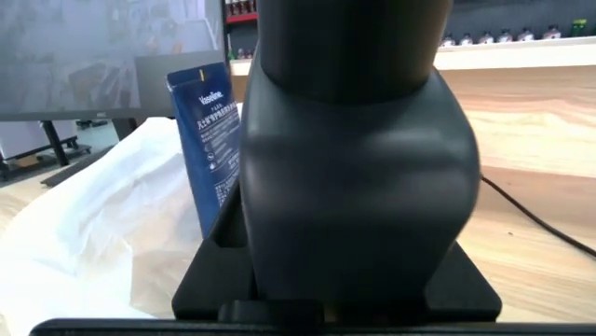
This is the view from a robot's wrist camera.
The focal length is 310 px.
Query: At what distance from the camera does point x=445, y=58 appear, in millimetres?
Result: 340 millimeters.
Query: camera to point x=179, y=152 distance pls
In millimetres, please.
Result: 296 millimeters.
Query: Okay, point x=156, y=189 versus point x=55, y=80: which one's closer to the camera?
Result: Point x=156, y=189.
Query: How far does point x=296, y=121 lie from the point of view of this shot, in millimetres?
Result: 51 millimeters.
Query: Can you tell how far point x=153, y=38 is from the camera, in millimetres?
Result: 480 millimeters.
